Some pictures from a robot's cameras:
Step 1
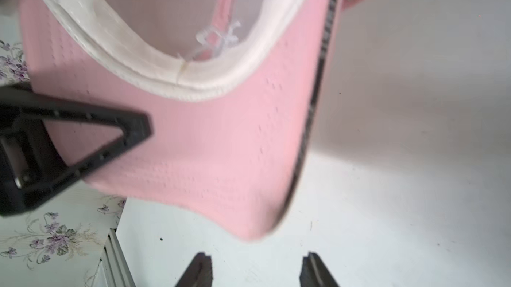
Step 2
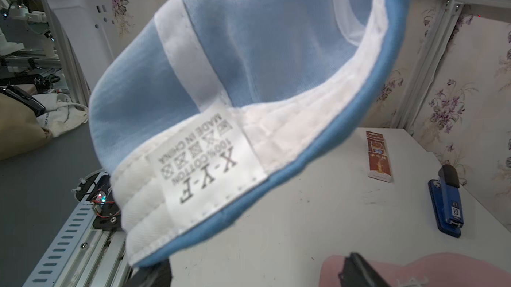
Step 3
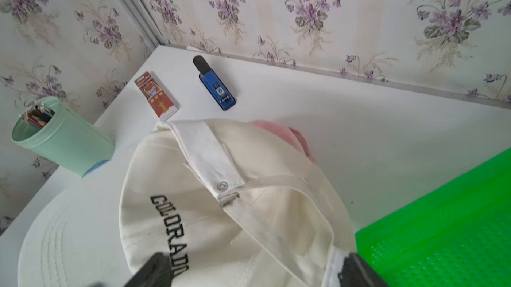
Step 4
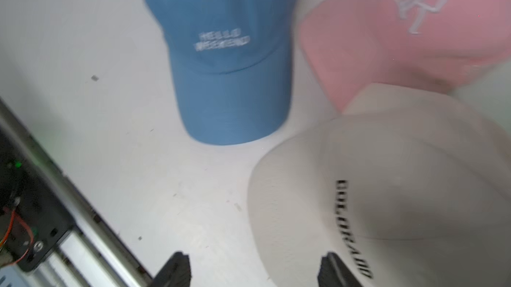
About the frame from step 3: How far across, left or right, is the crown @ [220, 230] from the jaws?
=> left 2.7 centimeters
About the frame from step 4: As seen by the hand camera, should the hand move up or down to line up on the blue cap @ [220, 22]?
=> up
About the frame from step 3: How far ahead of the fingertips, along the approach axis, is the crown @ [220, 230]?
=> about 8.8 centimeters
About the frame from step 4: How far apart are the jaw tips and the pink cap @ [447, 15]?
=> about 26.4 centimeters
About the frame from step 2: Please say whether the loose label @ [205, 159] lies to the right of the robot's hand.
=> no
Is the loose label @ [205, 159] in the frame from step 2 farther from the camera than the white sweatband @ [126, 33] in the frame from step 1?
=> no
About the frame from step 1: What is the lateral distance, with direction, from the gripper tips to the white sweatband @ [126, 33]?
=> left 7.5 centimeters
